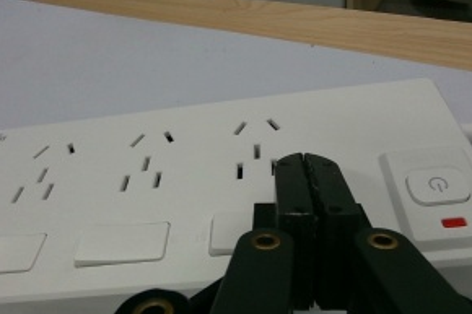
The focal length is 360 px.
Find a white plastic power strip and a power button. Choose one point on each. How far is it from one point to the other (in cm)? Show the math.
White plastic power strip: pixel (90, 210), depth: about 12.6 cm
Power button: pixel (437, 184), depth: about 11.1 cm
Difference in the image plane: about 11.7 cm
Depth difference = 12.6 - 11.1 = 1.5 cm
Total distance = sqrt(difference in the image plane^2 + depth difference^2) = sqrt(11.7^2 + 1.5^2) = 11.8 cm
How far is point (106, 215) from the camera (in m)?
0.12
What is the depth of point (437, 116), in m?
0.14
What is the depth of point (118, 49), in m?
0.26
